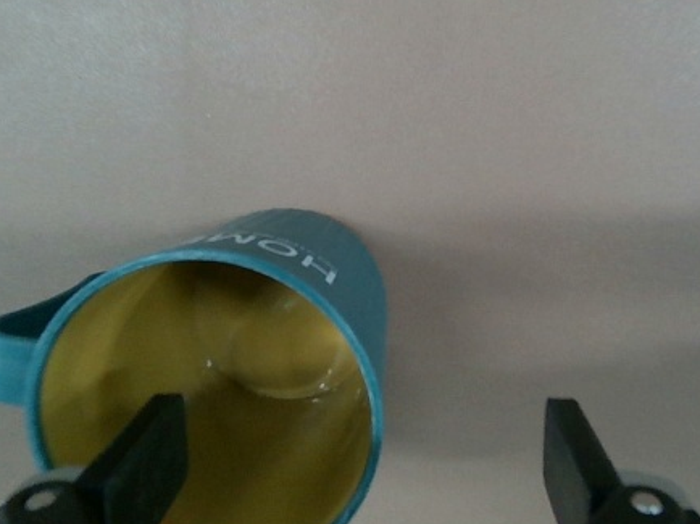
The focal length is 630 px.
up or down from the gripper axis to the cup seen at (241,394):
down
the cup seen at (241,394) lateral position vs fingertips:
left 2 inches
